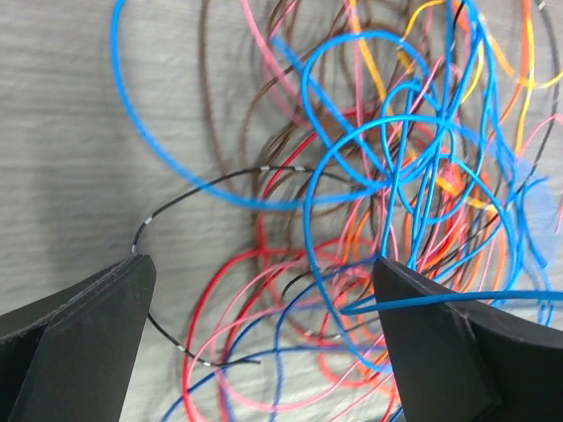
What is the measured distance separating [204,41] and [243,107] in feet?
0.095

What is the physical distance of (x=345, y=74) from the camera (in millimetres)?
179

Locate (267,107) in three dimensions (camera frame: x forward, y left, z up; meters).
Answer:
(0.165, 0.006, 0.043)

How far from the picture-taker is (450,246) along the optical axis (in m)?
0.228

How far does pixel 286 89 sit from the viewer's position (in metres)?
0.167

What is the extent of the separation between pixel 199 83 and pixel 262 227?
65 millimetres

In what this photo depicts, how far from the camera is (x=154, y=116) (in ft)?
0.475

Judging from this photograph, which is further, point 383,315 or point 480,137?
point 480,137

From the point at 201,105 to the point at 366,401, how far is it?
185 mm

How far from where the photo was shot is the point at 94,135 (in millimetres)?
136

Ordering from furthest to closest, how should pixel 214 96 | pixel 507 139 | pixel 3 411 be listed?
pixel 507 139 → pixel 214 96 → pixel 3 411

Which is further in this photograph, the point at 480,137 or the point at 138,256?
the point at 480,137

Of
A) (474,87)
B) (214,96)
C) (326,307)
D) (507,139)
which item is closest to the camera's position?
(214,96)

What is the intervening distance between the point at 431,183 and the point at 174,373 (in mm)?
156

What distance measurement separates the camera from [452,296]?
102mm

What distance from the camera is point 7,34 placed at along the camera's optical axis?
121mm

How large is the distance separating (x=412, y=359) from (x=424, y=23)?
164 mm

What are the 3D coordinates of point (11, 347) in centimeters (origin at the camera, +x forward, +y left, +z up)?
(6.6, 4.8, -2.4)

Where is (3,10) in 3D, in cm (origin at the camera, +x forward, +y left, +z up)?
(11.9, 8.7, 6.3)

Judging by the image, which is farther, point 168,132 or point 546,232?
point 546,232

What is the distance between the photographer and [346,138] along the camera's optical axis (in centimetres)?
17.4

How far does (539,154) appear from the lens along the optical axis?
0.850 feet

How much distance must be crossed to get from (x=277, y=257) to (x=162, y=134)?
0.073 m
